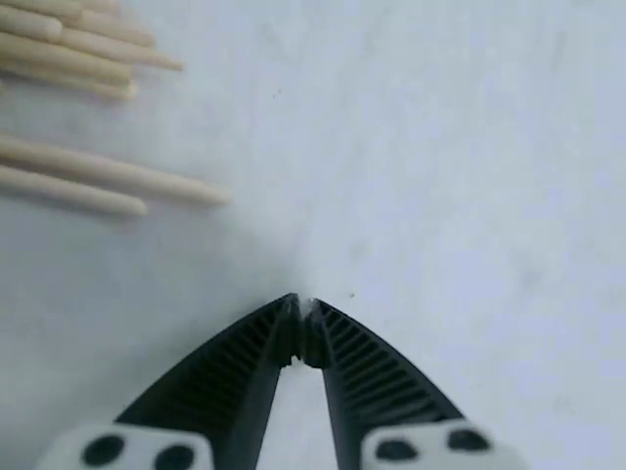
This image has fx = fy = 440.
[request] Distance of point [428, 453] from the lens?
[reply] It's about 76 millimetres away.
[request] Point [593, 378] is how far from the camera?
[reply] The camera is 175 millimetres from point [593, 378].
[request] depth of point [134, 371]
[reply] 136 millimetres from the camera.
